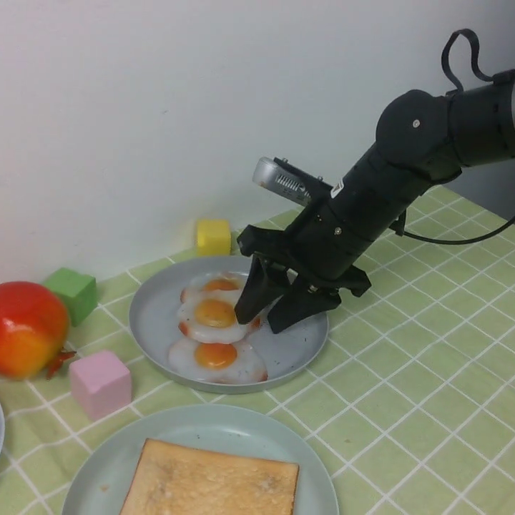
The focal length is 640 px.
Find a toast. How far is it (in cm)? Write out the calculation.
Position in the image: (192, 481)
Edges: (134, 476), (297, 476)
Size in the image = 297 − 134 = 163 px
Real size ≈ 11.5 cm
Distance = focal length × real size / size in the image = 640 × 11.5 / 163 = 45.2 cm
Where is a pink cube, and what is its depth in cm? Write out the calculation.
Position in the image: (100, 374)
Edges: (72, 396), (128, 371)
Size in the image = √((128 − 72)² + (396 − 371)²) = 61 px
Real size ≈ 5.0 cm
Distance = focal length × real size / size in the image = 640 × 5.0 / 61 = 52.5 cm
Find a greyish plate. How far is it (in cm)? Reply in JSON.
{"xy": [287, 349], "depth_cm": 61.0}
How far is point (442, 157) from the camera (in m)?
0.498
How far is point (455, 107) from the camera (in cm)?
48.4
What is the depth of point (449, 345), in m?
0.663
